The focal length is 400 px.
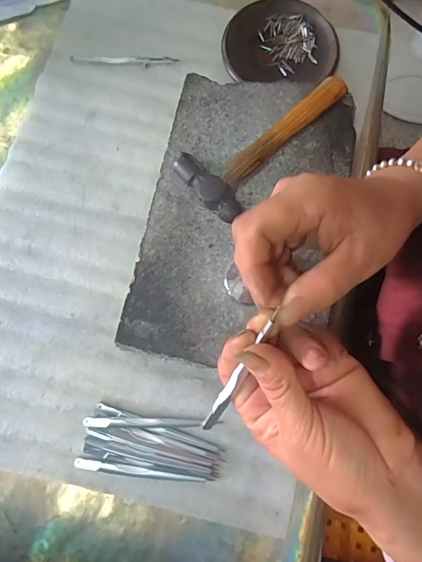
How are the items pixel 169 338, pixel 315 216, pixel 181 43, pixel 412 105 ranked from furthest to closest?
pixel 412 105
pixel 181 43
pixel 169 338
pixel 315 216

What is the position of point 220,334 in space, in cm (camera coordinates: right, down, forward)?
(0.7, 3.7, 29.6)

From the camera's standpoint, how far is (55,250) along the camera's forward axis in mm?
360

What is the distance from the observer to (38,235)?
1.190 ft

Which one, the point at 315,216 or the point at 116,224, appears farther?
the point at 116,224

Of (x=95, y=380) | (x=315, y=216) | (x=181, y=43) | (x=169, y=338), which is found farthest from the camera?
(x=181, y=43)

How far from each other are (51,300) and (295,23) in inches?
14.11

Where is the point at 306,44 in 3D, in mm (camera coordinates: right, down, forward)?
(97, -240, 372)

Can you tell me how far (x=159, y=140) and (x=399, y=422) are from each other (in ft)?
0.990

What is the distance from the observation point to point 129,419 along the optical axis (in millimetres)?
339

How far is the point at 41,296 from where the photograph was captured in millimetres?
356

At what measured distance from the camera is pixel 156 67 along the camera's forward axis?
1.247 ft

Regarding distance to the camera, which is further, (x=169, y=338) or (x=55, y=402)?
(x=55, y=402)

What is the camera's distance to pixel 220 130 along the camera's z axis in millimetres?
315

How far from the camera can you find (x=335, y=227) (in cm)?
20.3

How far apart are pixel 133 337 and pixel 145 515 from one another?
148 mm

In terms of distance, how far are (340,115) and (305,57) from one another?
107 mm

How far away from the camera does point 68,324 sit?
1.157 ft

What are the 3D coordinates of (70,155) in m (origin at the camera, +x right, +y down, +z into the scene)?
(-0.133, -0.120, 0.372)

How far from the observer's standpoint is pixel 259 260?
0.195 metres

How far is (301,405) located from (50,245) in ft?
0.849

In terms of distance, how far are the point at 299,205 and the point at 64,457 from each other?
28.0 centimetres

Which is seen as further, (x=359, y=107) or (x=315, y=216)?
(x=359, y=107)
